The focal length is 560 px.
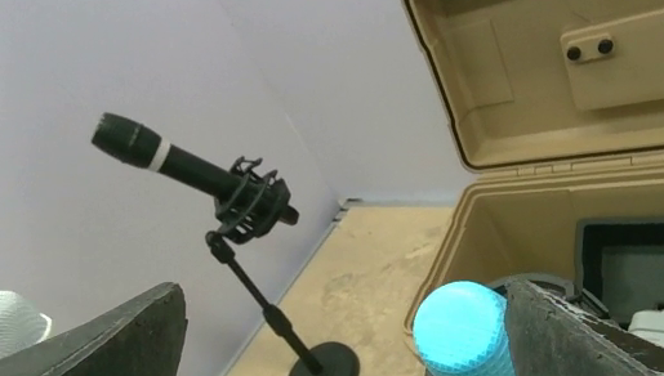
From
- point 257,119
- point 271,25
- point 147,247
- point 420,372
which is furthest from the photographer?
point 257,119

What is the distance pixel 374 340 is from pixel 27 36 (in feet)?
2.013

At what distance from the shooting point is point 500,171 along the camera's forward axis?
637 millimetres

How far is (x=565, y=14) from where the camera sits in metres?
0.538

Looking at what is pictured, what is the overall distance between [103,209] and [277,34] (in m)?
0.387

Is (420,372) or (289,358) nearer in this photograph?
(420,372)

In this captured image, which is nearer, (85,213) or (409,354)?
(409,354)

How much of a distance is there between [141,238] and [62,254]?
11.6 cm

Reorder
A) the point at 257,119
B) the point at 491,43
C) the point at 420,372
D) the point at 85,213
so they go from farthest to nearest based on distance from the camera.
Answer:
the point at 257,119 > the point at 85,213 > the point at 420,372 > the point at 491,43

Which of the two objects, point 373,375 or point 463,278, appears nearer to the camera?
point 463,278

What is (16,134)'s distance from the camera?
73.1 centimetres

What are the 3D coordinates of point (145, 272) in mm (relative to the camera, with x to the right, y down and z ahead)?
(-284, 129, 852)

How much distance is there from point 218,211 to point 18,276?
1.025ft

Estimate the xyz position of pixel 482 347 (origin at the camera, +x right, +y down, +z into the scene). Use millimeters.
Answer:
(53, 56, 193)

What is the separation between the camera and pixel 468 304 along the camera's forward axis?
20.3 centimetres

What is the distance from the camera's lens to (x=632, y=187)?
54.3 centimetres

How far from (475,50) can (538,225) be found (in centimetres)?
20.9

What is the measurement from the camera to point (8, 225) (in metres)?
0.720

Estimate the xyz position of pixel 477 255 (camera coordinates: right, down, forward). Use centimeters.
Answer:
(16.7, 7.8, 63.4)

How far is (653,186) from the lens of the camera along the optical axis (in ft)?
1.749

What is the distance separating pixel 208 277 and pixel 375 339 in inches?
12.34

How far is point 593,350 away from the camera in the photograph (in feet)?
0.302

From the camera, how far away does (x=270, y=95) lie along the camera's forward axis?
40.59 inches
